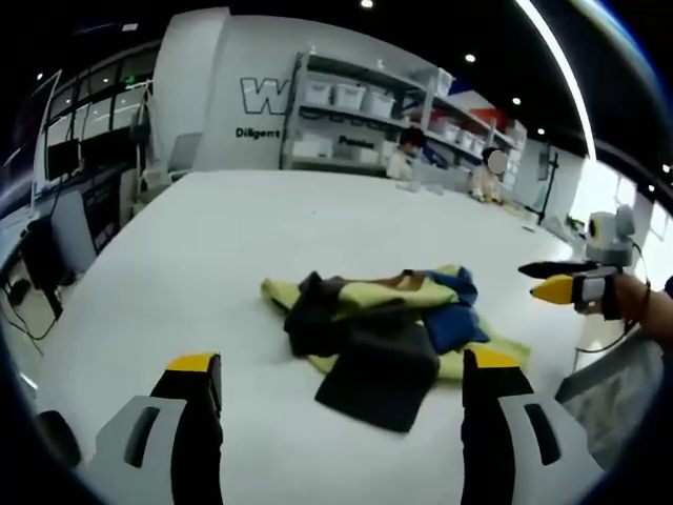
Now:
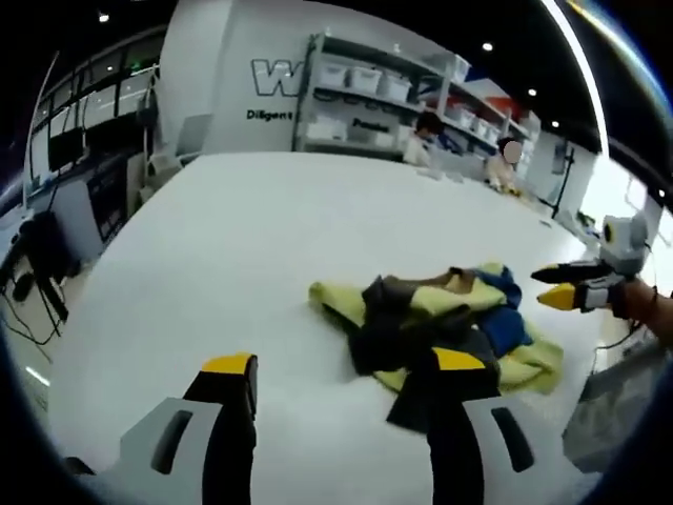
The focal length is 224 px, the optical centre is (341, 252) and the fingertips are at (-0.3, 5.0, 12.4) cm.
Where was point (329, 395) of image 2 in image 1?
[268, 375]
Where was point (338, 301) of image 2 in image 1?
[282, 295]
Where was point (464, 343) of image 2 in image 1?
[401, 336]
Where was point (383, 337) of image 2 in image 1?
[314, 326]
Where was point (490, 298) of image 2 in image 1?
[438, 295]
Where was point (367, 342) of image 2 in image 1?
[300, 328]
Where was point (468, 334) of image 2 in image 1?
[407, 328]
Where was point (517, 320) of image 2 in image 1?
[468, 318]
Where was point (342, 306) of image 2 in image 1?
[286, 300]
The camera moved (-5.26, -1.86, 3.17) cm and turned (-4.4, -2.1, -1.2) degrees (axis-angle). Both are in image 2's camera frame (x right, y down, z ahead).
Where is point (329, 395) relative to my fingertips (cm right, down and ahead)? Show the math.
In image 1: (268, 375)
Lens distortion: too large to triangulate
Estimated depth ≈ 14.8 cm
Right of the camera ≈ -0.9 cm
Down from the camera ≈ 11.1 cm
Offset = (right, down, depth) - fingertips = (-0.9, 11.1, 14.8) - (-0.3, 5.0, 12.4) = (-0.6, 6.1, 2.4) cm
Would the fingertips close on that exact spot? no
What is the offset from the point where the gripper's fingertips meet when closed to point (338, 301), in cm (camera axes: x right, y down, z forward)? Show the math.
In image 1: (282, 295)
Lens distortion: small
With the camera's turn undone = (282, 295) rotated by (4.4, 2.1, 1.2) degrees = (291, 276)
Shift in x = 291 - 338 = -47 px
Pixels from centre = 291 - 341 = -50 px
Depth = (focal length · move right - pixels from centre · move ahead) / shift = (224 · (-5.26) - (-50) · 3.17) / (-47) = (-1178.24 - (-158.5)) / (-47) = -1019.74 / (-47) = 21.7 cm
Right of the camera ≈ -0.3 cm
Down from the camera ≈ 4.9 cm
Offset = (right, down, depth) - fingertips = (-0.3, 4.9, 21.7) - (-0.3, 5.0, 12.4) = (0.0, -0.1, 9.3) cm
Would the fingertips close on that exact spot? no
